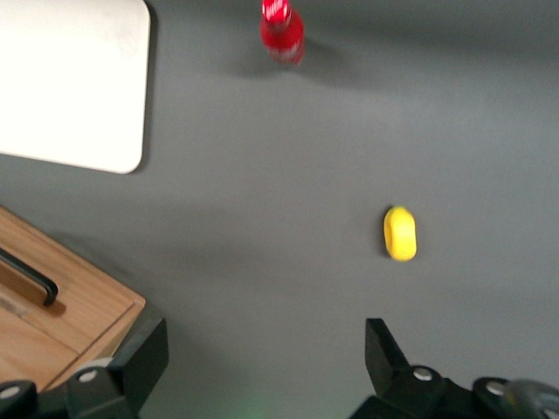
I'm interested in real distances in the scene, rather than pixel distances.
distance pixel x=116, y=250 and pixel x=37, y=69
Roughly 31.0 cm.
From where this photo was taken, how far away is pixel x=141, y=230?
Roughly 57.4 cm from the viewpoint.
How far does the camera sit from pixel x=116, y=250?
Somewhere near 58.5 cm.
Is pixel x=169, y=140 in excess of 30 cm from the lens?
Yep
